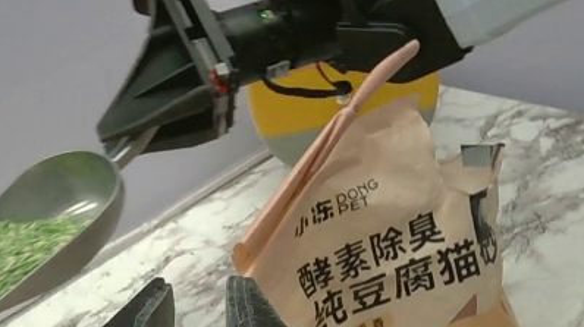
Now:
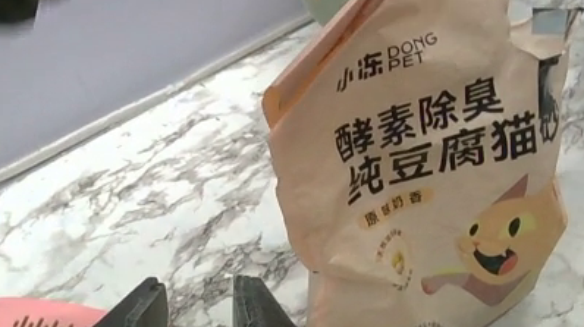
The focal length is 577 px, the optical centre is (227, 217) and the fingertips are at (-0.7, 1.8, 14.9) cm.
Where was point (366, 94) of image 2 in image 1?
[322, 236]
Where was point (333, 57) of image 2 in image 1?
[290, 209]
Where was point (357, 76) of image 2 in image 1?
[312, 222]
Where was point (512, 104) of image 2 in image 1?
[452, 234]
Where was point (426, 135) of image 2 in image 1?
[379, 267]
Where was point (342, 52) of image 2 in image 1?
[297, 203]
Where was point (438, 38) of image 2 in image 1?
[378, 184]
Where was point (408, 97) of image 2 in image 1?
[359, 235]
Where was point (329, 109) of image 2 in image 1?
[290, 252]
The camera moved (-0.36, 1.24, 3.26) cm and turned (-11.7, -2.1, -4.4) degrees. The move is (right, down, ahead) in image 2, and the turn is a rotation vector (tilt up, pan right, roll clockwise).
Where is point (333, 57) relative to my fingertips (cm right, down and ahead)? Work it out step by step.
In image 1: (290, 209)
Lens distortion: small
Corrected for the turn = (290, 209) rotated by (11.7, 2.1, 4.4) degrees = (318, 95)
Disparity in y = 95 − 57 = 38 px
Pixels from centre = 95 − 217 = -122 px
Depth = (focal length × move down − pixels from centre × move ahead) ÷ disparity = (577 × 1.24 − (-122) × 3.26) ÷ 38 = (715.48 − (-397.72)) ÷ 38 = 1113.2 ÷ 38 = 29.3 cm
Right of the camera = (x − centre x) × depth ÷ focal length = (333 − 227) × 29.3 ÷ 577 = 5.4 cm
Down from the camera = (y − centre y) × depth ÷ focal length = (57 − 217) × 29.3 ÷ 577 = -8.1 cm
From the fingertips = (right, down, depth) − fingertips = (5.4, -8.1, 29.3) − (-0.7, 1.8, 14.9) = (6.1, -9.9, 14.4) cm
Between the fingers? no
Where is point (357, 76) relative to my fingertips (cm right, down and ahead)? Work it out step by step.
In image 1: (312, 222)
Lens distortion: small
Corrected for the turn = (312, 222) rotated by (11.7, 2.1, 4.4) degrees = (339, 110)
Disparity in y = 110 − 76 = 34 px
Pixels from centre = 110 − 217 = -107 px
Depth = (focal length × move down − pixels from centre × move ahead) ÷ disparity = (577 × 1.24 − (-107) × 3.26) ÷ 34 = (715.48 − (-348.82)) ÷ 34 = 1064.3 ÷ 34 = 31.3 cm
Right of the camera = (x − centre x) × depth ÷ focal length = (357 − 227) × 31.3 ÷ 577 = 7.1 cm
Down from the camera = (y − centre y) × depth ÷ focal length = (76 − 217) × 31.3 ÷ 577 = -7.6 cm
From the fingertips = (right, down, depth) − fingertips = (7.1, -7.6, 31.3) − (-0.7, 1.8, 14.9) = (7.8, -9.4, 16.4) cm
Between the fingers? no
